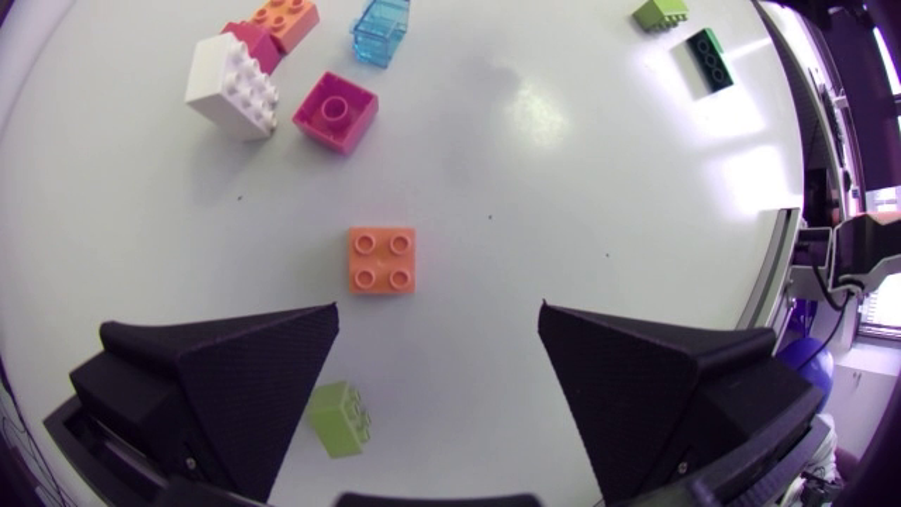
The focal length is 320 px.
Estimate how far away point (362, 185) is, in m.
0.16
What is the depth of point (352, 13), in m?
0.17
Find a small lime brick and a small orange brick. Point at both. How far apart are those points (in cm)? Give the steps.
Small lime brick: at (338, 420), depth ≈ 12.8 cm
Small orange brick: at (382, 261), depth ≈ 14.6 cm
Difference in the image plane ≈ 7.9 cm
Depth difference = 14.6 - 12.8 = 1.8 cm
Total distance = √(difference in the image plane² + depth difference²) = √(7.9² + 1.8²) = 8.1 cm
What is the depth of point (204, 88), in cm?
9.4
